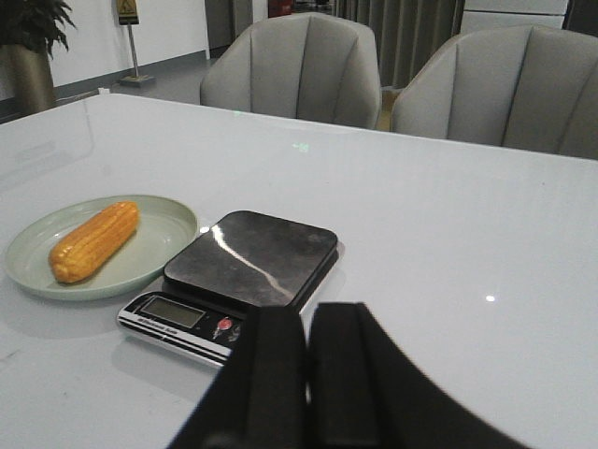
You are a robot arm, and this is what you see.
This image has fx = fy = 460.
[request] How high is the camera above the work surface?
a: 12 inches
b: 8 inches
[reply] a: 12 inches
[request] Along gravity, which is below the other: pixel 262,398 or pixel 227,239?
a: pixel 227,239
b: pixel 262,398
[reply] a: pixel 227,239
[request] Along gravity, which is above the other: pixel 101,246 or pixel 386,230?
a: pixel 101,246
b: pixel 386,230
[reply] a: pixel 101,246
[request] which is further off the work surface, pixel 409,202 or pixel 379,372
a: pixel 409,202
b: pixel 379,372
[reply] b: pixel 379,372
